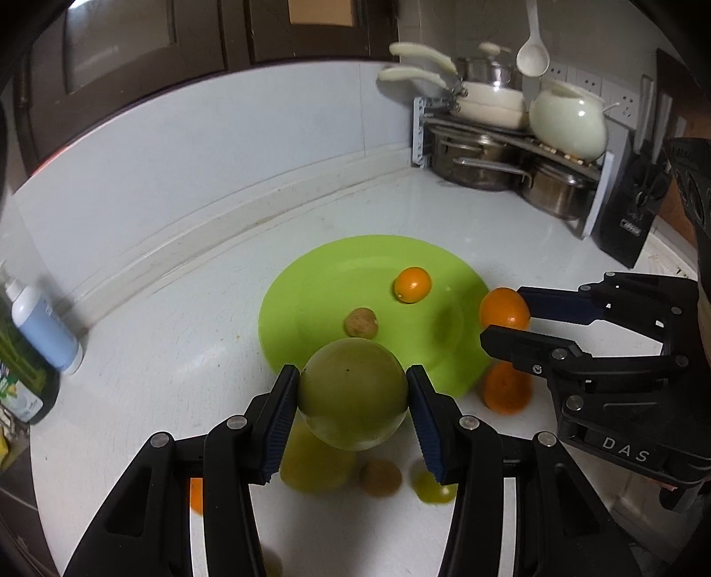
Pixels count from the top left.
The camera is separated from the spot at (447, 381) by 189mm.
The real-world distance between the spot at (221, 482) and the spot at (165, 361) is approximately 246mm.
Along the optical axis, the spot at (391, 519) lies beyond the spot at (491, 441) by 71mm.
The distance from the camera to the spot at (221, 482) comes out to 49mm.
